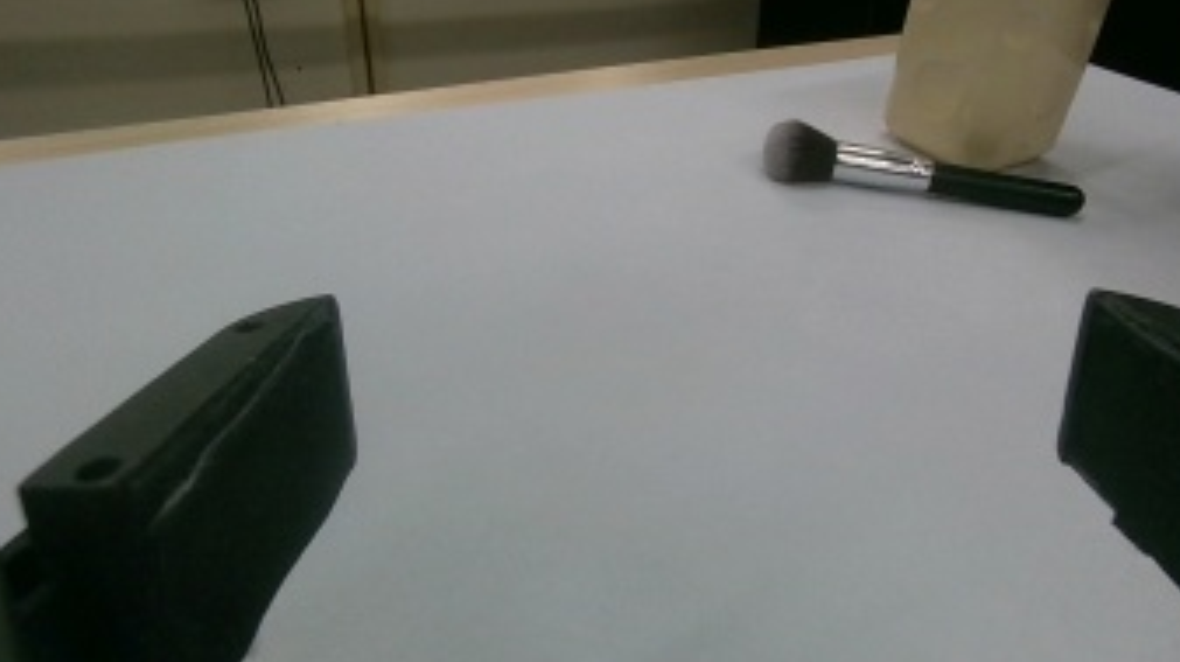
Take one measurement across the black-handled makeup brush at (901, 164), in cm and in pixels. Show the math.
Actual span ≈ 16.2 cm
Endpoints: (764, 147), (1077, 187)
Span in pixels = sqrt((1077 - 764)^2 + (187 - 147)^2) = 316 px
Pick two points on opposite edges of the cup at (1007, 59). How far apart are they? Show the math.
Actual span ≈ 9.4 cm
Endpoints: (905, 34), (1079, 77)
Span in pixels = sqrt((1079 - 905)^2 + (77 - 34)^2) = 179 px
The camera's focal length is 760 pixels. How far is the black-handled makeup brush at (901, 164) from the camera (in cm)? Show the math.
Depth = focal length * actual span / span in pixels = 760 * 16.2 / 316 = 39.0 cm
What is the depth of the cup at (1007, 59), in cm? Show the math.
Depth = focal length * actual span / span in pixels = 760 * 9.4 / 179 = 39.9 cm
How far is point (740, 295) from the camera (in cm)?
31.2
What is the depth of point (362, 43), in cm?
147.7
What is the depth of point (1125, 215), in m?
0.40
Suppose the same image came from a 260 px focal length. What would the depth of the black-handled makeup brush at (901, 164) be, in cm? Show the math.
Depth = focal length * actual span / span in pixels = 260 * 16.2 / 316 = 13.3 cm
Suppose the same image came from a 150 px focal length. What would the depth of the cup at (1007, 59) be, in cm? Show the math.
Depth = focal length * actual span / span in pixels = 150 * 9.4 / 179 = 7.9 cm
